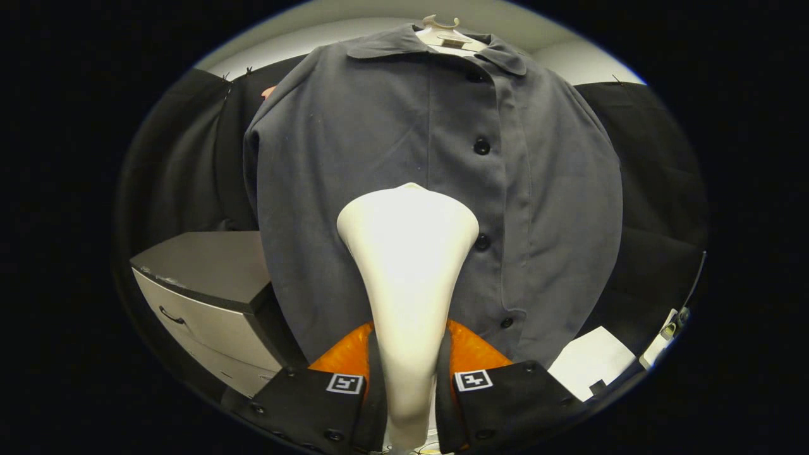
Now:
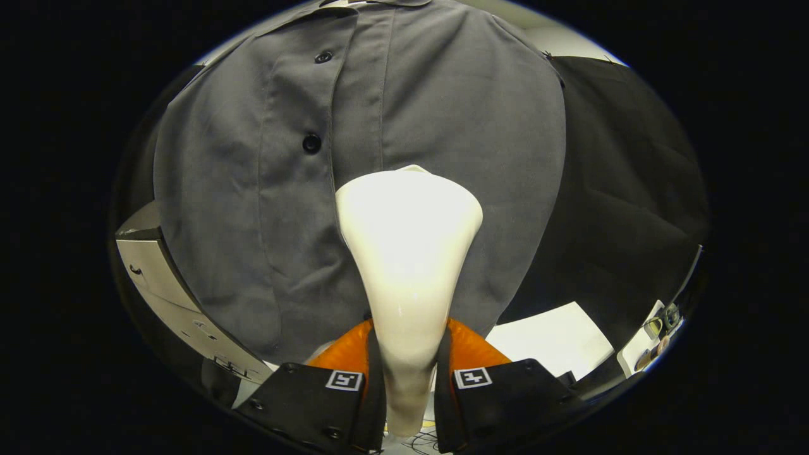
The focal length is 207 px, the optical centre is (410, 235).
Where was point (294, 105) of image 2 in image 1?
[479, 193]
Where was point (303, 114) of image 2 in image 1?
[489, 205]
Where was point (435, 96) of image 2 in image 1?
[560, 195]
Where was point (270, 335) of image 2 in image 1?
hidden
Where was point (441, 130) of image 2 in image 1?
[564, 222]
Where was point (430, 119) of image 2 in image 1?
[559, 215]
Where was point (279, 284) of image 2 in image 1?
hidden
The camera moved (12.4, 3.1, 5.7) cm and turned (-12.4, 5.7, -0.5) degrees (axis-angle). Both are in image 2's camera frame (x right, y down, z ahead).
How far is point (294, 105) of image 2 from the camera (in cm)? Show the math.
Same point in image 1: (479, 193)
Lens distortion: too large to triangulate
Depth by eye ≈ 9.9 cm
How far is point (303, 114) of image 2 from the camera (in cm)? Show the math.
Same point in image 1: (489, 205)
Lens distortion: too large to triangulate
Depth by eye ≈ 10.4 cm
